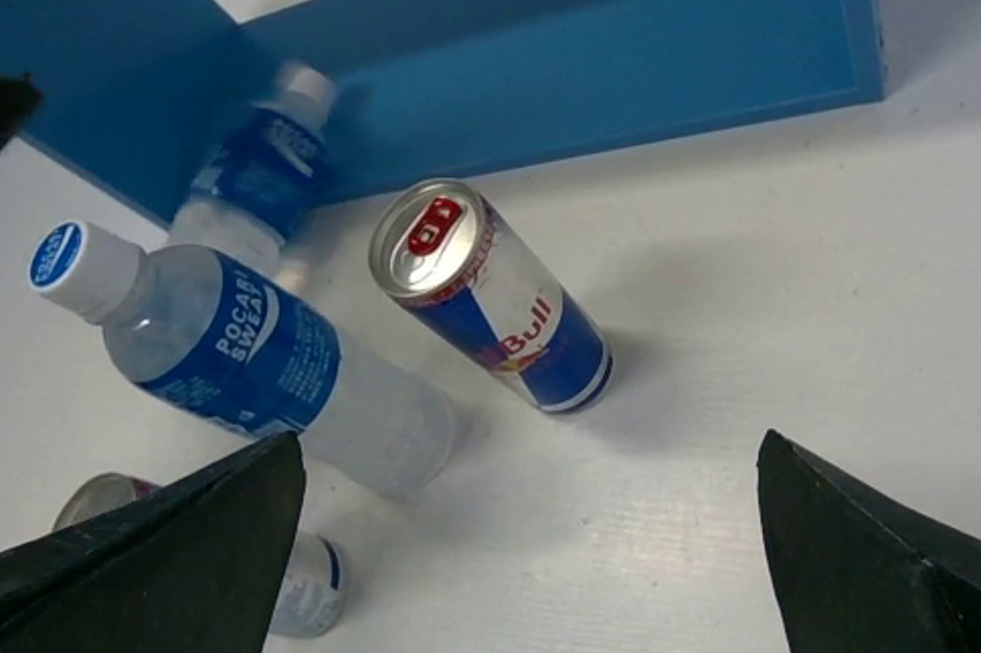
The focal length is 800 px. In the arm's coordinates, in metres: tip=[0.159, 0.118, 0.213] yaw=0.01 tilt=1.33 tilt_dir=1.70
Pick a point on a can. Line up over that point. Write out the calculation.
Can: at (446, 257)
Spot straight below the gripper: (766, 601)
Error right in the picture ~ -0.079 m
Error up in the picture ~ 0.111 m
Picture right, in the arm's axes = (cos(yaw), sin(yaw)) = (cos(0.01), sin(0.01)) = (1.000, 0.010)
Picture up, in the arm's axes = (-sin(yaw), cos(yaw)) = (-0.010, 1.000)
Move = error right * picture right + error up * picture up = -0.079 * (1.000, 0.010) + 0.111 * (-0.010, 1.000) = (-0.080, 0.110) m
Target = tip + move = (0.159, 0.118) + (-0.080, 0.110) = (0.079, 0.228) m
Distance to move = sqrt((-0.080)**2 + 0.110**2) = 0.136 m
Lined up to begin with (within 0.02 m)? 0.136 >= 0.02, so no
